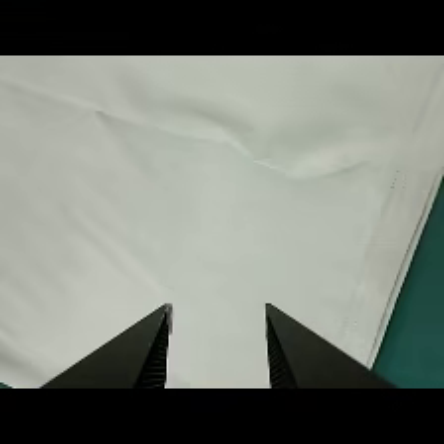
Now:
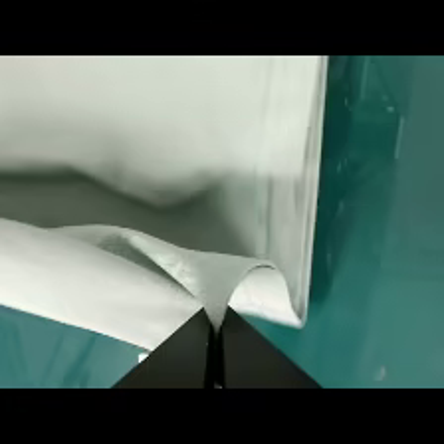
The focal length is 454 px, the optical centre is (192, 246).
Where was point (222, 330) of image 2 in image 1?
on the gripper
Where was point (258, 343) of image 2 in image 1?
on the gripper
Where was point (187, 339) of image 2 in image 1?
on the gripper
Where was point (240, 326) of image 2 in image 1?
on the gripper
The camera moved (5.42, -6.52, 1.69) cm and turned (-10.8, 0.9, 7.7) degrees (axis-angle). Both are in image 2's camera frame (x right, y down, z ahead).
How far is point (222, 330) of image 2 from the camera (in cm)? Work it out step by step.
Match in image 1: it moves with the camera, so can't triangulate
Estimated depth ~ 14.2 cm
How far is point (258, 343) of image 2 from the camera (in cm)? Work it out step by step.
Match in image 1: it moves with the camera, so can't triangulate
Estimated depth ~ 12.9 cm
